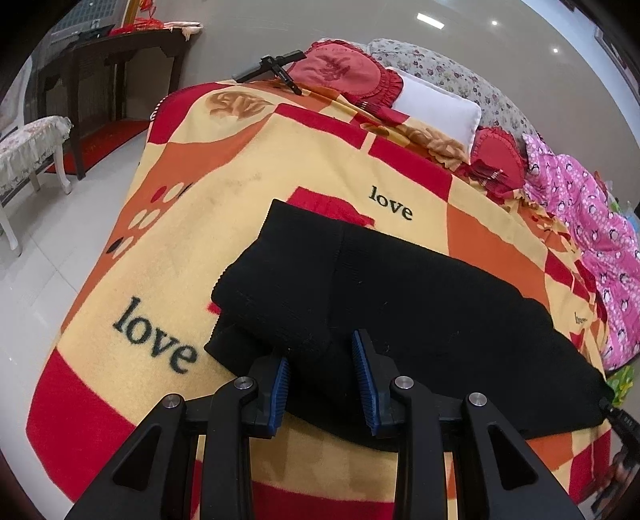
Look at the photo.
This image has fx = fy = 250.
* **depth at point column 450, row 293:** 6.2 inches.
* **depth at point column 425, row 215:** 9.7 inches.
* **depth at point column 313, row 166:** 9.2 inches.
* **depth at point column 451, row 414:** 2.4 inches.
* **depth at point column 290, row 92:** 21.1 inches.
